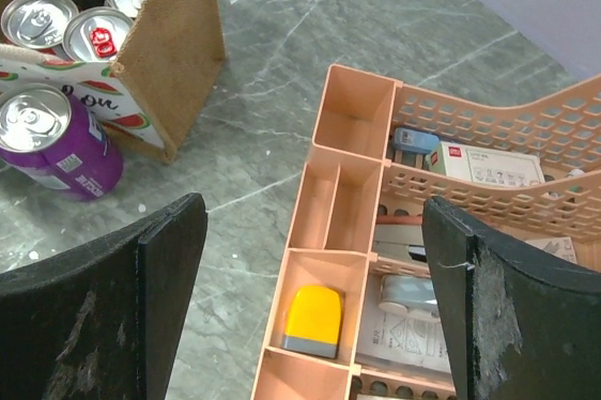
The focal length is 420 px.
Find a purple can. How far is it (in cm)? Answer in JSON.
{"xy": [42, 131], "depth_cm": 29.0}
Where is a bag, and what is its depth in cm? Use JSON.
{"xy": [147, 95], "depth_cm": 32.4}
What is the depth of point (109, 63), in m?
0.274
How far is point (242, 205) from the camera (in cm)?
41.0
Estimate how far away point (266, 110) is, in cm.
45.2
